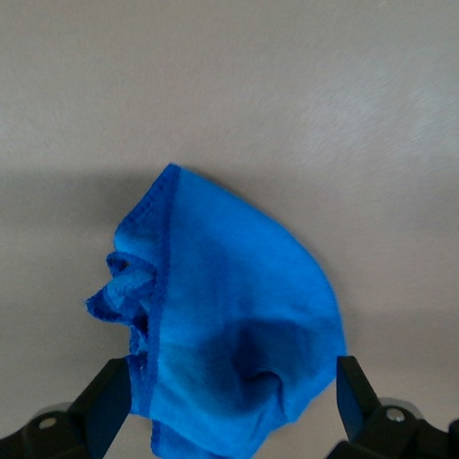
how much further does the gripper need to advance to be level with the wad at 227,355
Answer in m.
0.019
